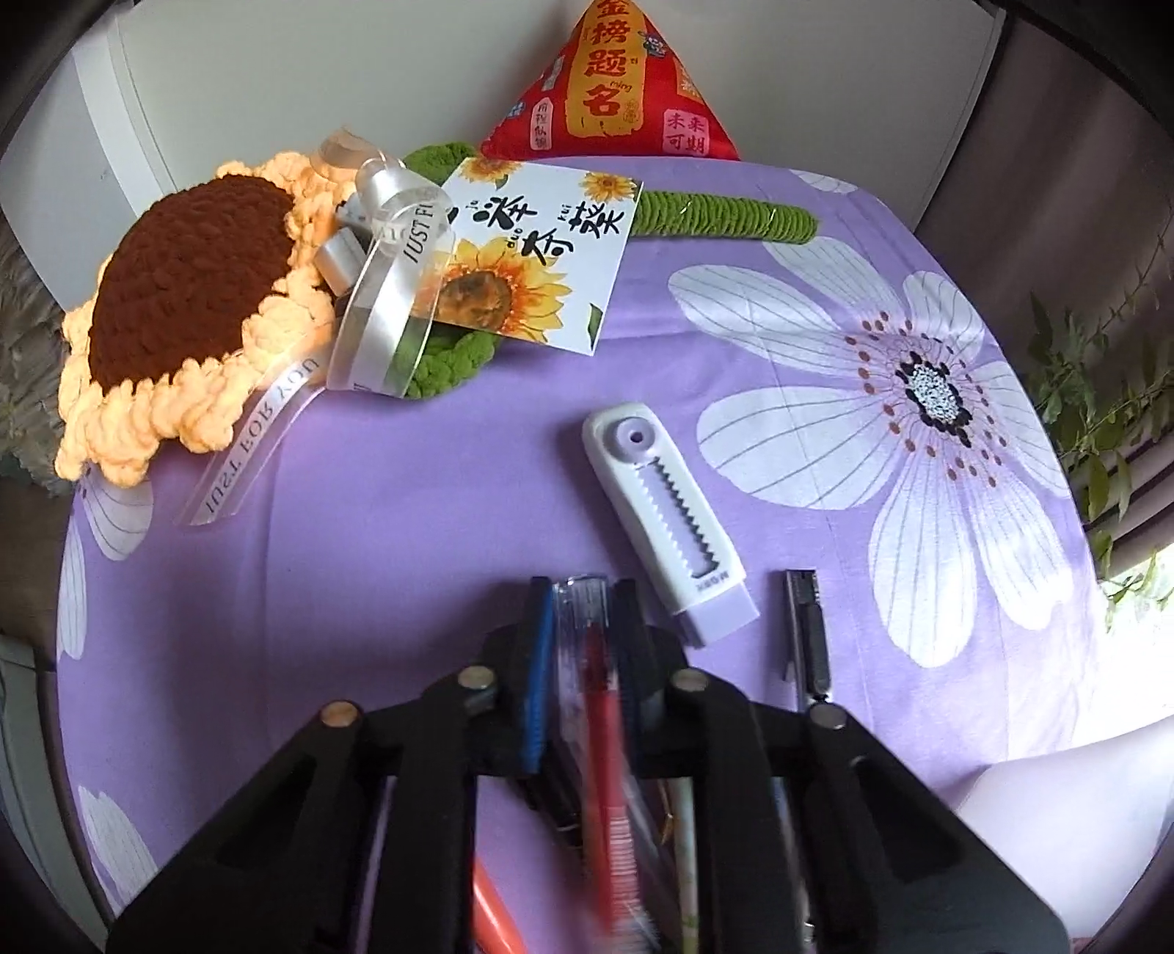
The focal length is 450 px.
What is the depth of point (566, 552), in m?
0.132
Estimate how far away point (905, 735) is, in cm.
10.5
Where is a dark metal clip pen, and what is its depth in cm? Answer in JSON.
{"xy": [807, 630], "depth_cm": 11.4}
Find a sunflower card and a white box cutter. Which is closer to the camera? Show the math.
Sunflower card: at (521, 257), depth ≈ 15.0 cm
White box cutter: at (664, 514), depth ≈ 12.4 cm
Depths: 12.4 < 15.0
Closer to the camera: white box cutter
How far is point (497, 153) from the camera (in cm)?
28.9
